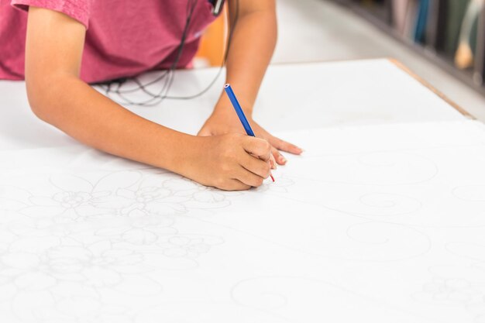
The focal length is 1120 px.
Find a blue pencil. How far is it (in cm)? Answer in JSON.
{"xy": [240, 113], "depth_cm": 156.1}
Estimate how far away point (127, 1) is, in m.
1.85
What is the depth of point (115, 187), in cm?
154.5
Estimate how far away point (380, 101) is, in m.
1.85
